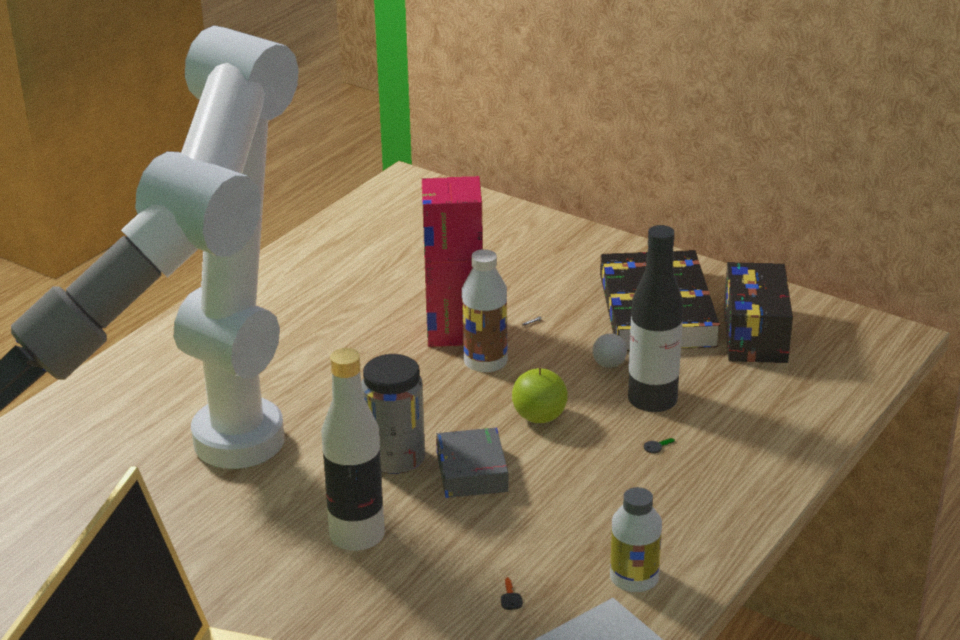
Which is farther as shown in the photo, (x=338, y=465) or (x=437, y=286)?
(x=437, y=286)

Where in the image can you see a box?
(449, 252)

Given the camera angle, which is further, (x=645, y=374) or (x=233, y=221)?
(x=645, y=374)

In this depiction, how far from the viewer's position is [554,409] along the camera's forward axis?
6.383 feet

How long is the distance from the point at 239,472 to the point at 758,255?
2.677 ft

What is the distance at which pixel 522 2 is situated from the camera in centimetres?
233.8

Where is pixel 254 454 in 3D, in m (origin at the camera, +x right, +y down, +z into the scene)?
(-0.257, 0.153, 1.899)

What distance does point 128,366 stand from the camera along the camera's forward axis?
6.849 ft

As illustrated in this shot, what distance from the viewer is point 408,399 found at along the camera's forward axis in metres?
1.840

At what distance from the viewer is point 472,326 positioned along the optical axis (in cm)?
203.6

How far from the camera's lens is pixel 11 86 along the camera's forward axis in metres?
3.280

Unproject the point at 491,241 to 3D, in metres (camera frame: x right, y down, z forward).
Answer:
(0.016, -0.110, 2.340)

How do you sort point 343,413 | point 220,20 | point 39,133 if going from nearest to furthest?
1. point 343,413
2. point 39,133
3. point 220,20

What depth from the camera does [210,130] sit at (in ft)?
5.344

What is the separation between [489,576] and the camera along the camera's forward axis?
1747 mm

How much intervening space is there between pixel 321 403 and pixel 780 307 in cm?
57.5

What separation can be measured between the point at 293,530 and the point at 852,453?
0.646 meters

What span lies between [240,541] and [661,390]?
0.528 metres
